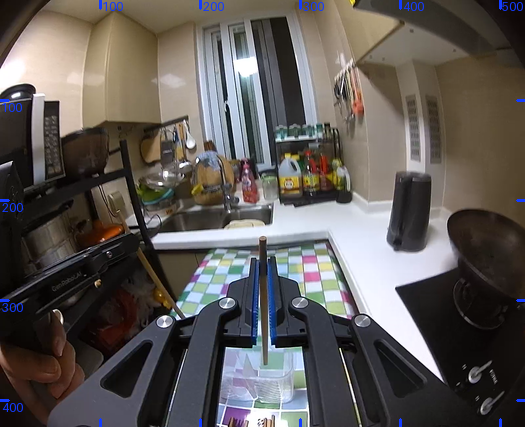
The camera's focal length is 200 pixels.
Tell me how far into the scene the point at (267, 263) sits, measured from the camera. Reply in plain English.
Close to 120 millimeters.
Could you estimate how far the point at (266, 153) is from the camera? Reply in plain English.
Around 1364 millimeters.
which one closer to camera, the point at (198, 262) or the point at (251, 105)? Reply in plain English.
That would be the point at (198, 262).
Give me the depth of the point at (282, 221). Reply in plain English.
I'd estimate 932 millimeters.
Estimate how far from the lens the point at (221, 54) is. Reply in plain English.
Maybe 1128 millimeters.
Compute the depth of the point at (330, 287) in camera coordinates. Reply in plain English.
Roughly 534 millimeters.
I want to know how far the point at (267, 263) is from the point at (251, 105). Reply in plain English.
The distance is about 1395 millimeters.
